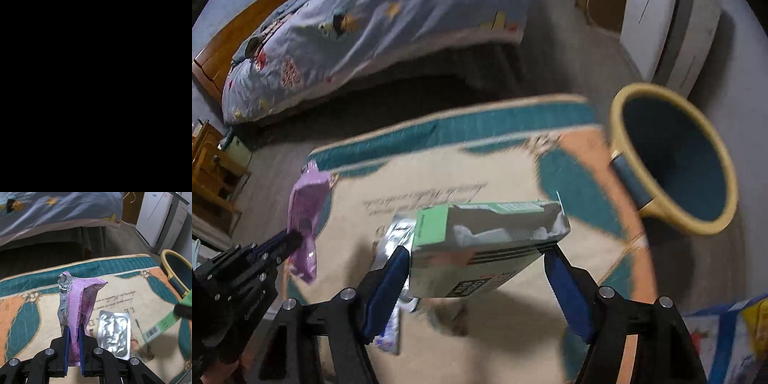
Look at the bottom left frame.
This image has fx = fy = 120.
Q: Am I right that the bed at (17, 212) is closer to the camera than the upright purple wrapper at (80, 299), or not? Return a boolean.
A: False
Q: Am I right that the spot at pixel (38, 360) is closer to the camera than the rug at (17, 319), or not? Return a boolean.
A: True
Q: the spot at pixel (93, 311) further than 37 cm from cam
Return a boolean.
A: False
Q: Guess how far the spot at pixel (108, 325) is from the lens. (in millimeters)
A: 224 mm.
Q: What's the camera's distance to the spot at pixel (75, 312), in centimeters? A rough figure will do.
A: 11 cm.
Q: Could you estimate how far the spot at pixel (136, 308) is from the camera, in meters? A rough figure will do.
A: 0.26 m.
